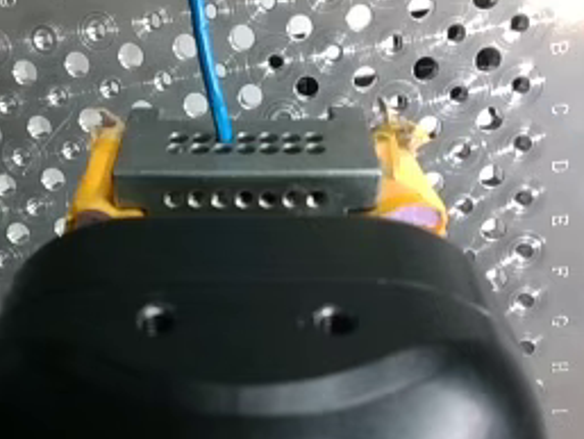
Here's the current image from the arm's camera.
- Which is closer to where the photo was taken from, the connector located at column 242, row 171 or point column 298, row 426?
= point column 298, row 426
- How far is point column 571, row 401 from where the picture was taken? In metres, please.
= 0.281
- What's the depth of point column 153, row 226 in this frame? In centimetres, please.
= 9.3
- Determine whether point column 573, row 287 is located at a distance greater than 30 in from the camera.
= no
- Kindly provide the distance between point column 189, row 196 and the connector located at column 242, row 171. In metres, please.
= 0.011
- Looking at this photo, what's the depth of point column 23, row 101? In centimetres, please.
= 24.6
